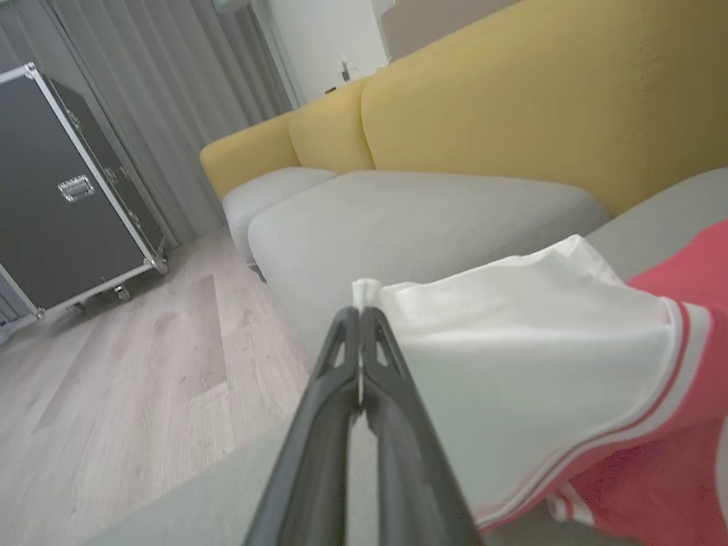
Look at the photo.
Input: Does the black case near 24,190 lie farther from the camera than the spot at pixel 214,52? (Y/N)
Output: N
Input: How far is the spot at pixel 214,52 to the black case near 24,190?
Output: I get 188.6 centimeters.
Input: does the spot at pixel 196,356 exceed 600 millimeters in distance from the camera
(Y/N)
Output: Y
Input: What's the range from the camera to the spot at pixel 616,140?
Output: Around 65.0 centimeters.
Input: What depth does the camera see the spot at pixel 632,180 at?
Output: 66.2 centimeters, roughly.
